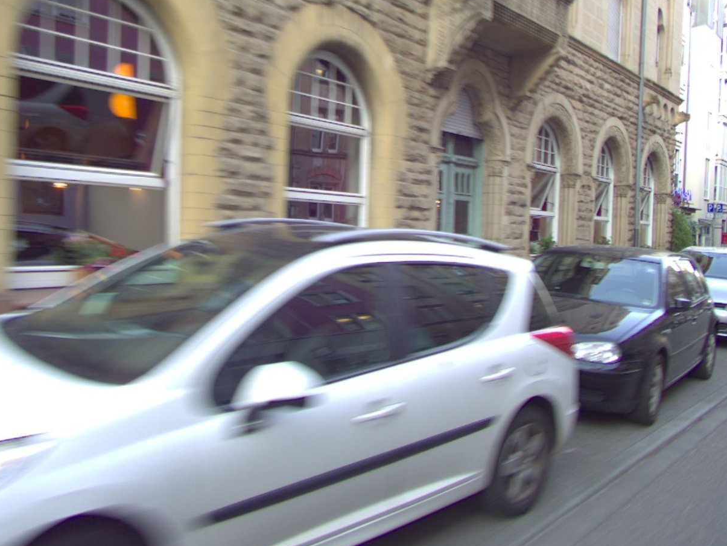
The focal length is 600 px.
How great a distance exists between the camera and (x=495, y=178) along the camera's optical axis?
1125 cm

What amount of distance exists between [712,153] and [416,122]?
37.1 m

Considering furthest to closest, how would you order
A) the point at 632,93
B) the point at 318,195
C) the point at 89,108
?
the point at 632,93
the point at 89,108
the point at 318,195

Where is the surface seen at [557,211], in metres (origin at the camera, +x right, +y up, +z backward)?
(4.16, 1.32, -13.85)

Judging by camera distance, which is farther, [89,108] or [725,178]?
[725,178]

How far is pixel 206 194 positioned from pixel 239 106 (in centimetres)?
104

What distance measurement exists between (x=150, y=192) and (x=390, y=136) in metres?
3.65

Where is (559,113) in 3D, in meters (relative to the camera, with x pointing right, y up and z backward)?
(3.98, 3.18, -12.94)

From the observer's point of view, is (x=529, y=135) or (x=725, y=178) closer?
(x=529, y=135)

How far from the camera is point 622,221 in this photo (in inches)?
647

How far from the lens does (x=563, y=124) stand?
13.4 metres

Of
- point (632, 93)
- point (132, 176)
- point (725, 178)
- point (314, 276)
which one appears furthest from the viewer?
point (725, 178)

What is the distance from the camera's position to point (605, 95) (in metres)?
14.6

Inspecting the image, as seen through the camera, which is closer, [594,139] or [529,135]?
[529,135]

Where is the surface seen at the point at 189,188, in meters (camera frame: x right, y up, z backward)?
(-1.87, 0.87, -6.22)

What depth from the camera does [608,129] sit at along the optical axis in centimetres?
1485

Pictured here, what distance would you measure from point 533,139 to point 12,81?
31.6 ft

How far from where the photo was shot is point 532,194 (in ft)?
39.8

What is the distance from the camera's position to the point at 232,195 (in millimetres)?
6510

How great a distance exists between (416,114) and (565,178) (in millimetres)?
6051

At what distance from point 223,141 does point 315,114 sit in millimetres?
3487

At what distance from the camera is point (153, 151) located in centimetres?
660

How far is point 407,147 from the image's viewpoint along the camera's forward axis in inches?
349
